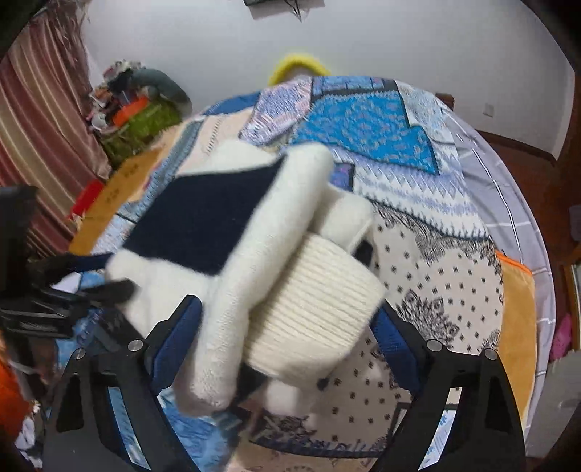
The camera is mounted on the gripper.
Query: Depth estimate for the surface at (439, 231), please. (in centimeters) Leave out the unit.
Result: 23
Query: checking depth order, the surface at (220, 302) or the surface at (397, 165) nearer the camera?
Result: surface at (220, 302)
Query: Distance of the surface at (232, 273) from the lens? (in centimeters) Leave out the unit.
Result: 10
